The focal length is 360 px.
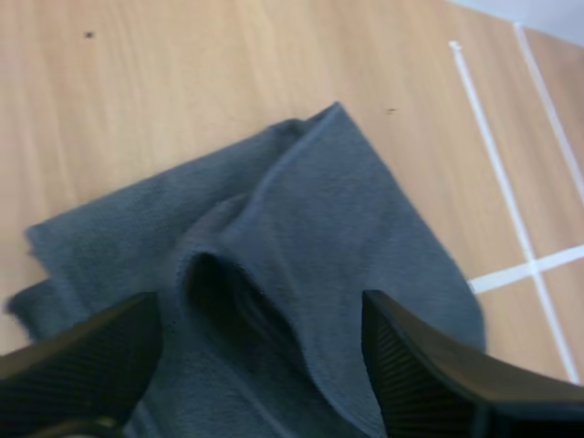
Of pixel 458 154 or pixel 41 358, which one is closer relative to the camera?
pixel 41 358

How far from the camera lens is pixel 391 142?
0.857 ft

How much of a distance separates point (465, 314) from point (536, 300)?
0.096m

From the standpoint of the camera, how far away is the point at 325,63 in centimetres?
25.4

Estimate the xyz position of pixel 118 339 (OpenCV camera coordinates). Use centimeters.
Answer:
(-4.8, 3.3, 9.3)

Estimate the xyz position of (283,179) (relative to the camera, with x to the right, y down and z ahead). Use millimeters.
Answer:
(-8, -20, 194)

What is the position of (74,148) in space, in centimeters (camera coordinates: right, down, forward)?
(-10.7, -3.3, 16.7)

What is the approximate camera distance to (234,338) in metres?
0.158

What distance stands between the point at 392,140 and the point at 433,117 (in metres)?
0.056

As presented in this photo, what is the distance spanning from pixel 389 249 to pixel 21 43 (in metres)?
0.221

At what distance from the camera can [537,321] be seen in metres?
0.279

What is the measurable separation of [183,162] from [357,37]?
0.587 feet

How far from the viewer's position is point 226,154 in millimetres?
195

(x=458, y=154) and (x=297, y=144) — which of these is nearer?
(x=297, y=144)

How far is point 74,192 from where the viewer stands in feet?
0.533

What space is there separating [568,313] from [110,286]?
34.9 centimetres

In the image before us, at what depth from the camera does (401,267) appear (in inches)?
8.63

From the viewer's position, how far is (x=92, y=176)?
0.550 ft

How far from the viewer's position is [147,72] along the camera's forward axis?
0.194 metres

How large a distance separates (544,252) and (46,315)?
1.178 feet

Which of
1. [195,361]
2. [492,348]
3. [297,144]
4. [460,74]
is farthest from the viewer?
[460,74]

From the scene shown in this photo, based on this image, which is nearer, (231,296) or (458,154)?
(231,296)

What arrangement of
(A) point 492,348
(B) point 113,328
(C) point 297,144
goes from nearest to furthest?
(B) point 113,328
(C) point 297,144
(A) point 492,348
